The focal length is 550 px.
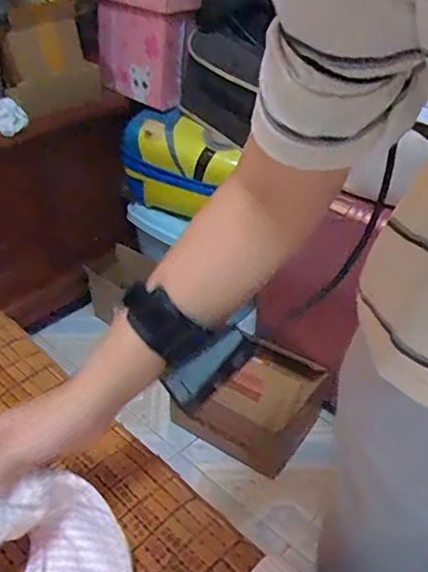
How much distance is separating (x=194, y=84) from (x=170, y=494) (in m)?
0.904

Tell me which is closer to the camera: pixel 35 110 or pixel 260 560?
pixel 260 560

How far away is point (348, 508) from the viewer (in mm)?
574

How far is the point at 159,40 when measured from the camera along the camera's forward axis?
1.267 meters

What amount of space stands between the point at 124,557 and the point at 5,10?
3.423 feet

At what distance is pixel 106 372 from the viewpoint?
413 millimetres

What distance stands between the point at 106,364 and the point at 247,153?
186 mm

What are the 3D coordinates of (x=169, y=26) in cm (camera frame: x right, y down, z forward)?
(-10.0, -56.7, 124.4)

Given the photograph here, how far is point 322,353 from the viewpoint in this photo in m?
1.207

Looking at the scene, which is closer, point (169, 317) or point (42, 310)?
point (169, 317)

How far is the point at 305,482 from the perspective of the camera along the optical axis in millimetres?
1131

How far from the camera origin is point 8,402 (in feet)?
2.132

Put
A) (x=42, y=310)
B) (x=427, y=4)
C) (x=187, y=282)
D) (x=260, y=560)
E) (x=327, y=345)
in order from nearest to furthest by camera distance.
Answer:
(x=427, y=4) < (x=187, y=282) < (x=260, y=560) < (x=327, y=345) < (x=42, y=310)

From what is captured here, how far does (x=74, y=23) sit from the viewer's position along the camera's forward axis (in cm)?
122.3

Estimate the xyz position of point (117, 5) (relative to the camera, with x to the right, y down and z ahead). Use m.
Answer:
(-0.212, -0.608, 1.227)

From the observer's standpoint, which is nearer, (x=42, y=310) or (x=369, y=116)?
(x=369, y=116)

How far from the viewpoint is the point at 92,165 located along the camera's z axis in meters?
1.479

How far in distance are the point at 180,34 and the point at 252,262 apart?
1.011 metres

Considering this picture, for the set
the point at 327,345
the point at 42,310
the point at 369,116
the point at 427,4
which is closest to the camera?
the point at 427,4

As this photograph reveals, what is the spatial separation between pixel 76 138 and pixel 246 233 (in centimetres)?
107.4

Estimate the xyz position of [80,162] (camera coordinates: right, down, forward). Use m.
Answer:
(-0.351, -0.319, 1.441)

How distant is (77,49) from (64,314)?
68.8cm

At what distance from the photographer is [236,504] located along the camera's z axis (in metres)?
1.103
